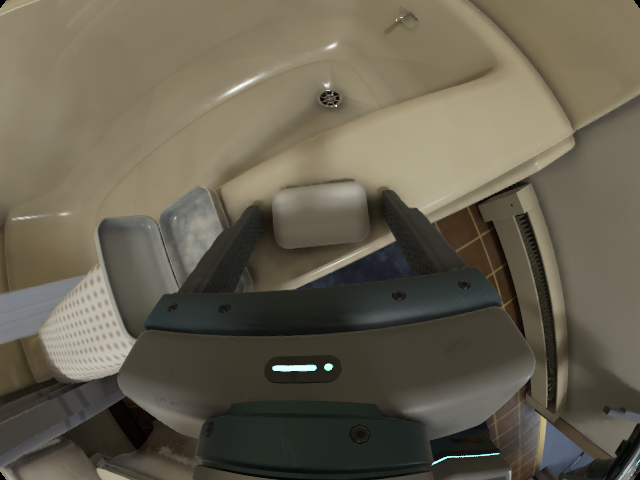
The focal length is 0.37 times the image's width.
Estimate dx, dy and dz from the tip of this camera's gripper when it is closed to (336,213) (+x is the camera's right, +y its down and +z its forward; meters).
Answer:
(0.012, 0.006, -0.018)

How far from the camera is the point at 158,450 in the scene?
36.5 centimetres

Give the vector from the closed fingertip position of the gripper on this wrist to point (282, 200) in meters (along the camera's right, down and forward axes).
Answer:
(-0.032, -0.006, -0.014)

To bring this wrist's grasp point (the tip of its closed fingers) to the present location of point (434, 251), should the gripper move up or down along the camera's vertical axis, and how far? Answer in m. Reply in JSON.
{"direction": "down", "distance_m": 0.032}

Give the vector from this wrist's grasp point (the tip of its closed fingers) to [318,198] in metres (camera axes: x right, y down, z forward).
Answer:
(-0.002, -0.007, -0.016)

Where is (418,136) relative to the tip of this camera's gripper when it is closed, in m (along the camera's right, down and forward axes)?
(0.099, -0.078, 0.006)

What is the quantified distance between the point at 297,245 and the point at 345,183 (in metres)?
0.065

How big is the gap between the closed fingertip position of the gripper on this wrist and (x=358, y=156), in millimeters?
65

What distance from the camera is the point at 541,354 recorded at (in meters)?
0.410

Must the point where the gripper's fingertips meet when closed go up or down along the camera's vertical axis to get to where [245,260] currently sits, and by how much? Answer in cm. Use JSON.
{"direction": "down", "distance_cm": 4.1}

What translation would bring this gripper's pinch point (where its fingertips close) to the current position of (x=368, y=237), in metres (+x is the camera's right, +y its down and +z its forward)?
(0.044, 0.025, 0.009)

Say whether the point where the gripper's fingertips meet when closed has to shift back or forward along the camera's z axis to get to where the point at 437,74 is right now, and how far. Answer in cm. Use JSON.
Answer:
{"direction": "forward", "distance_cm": 16.9}

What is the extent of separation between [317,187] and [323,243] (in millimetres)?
47

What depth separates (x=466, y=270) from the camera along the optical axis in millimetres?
76

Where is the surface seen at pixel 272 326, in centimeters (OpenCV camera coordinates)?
(-1.4, 2.6, 6.7)

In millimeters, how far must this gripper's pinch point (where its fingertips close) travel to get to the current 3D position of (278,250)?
54

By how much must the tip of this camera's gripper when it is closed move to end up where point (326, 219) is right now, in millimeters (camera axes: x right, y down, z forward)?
(5, 10, -17)

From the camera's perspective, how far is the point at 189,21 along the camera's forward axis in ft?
1.069

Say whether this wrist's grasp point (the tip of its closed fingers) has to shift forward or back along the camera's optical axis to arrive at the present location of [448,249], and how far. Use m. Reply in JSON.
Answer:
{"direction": "back", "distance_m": 0.100}

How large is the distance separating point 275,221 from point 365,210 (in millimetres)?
75
